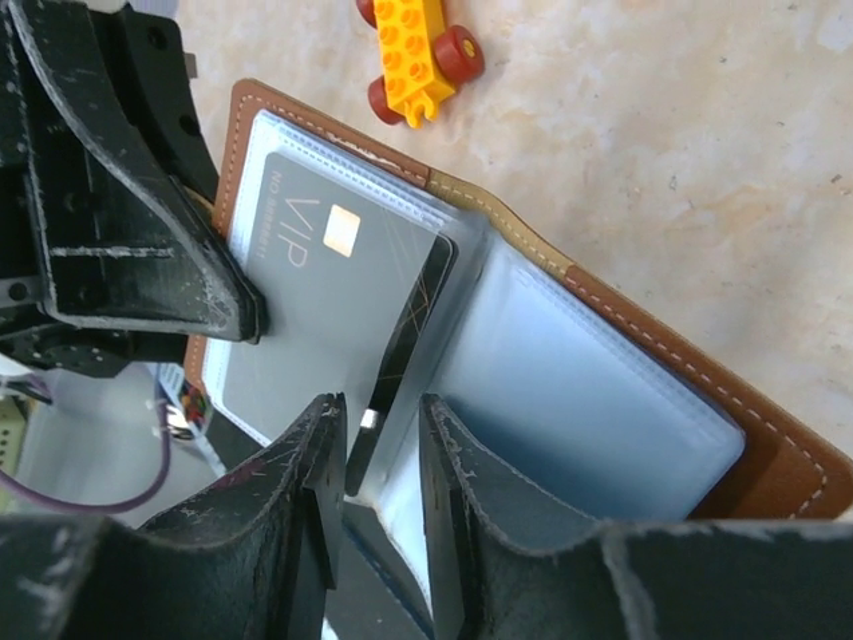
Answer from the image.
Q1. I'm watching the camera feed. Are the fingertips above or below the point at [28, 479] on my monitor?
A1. Above.

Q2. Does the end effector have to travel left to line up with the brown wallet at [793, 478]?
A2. No.

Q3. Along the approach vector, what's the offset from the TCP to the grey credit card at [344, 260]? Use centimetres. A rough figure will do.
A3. 2

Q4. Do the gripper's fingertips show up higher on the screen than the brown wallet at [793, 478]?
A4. Yes.

